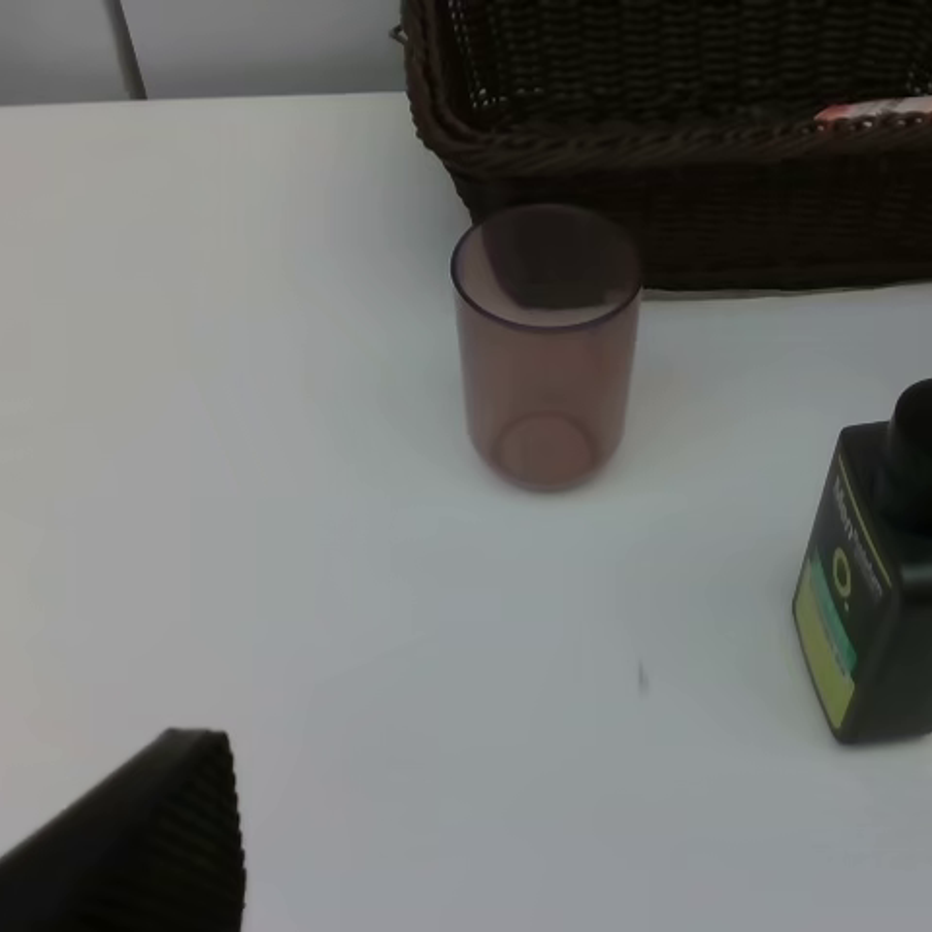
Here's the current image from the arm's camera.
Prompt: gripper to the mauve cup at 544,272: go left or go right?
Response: Left.

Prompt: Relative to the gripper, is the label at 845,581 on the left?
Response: No.

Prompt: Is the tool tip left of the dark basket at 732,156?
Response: Yes.

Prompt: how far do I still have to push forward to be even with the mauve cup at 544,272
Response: 32.9 cm.

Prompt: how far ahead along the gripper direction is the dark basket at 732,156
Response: 37.1 cm.

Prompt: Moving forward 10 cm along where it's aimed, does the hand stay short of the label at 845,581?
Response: Yes.

